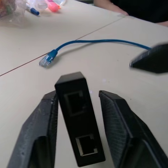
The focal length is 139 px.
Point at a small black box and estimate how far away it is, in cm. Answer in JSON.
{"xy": [78, 118], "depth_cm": 9.1}
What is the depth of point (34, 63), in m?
0.225
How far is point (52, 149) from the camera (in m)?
0.065
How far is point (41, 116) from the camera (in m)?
0.069
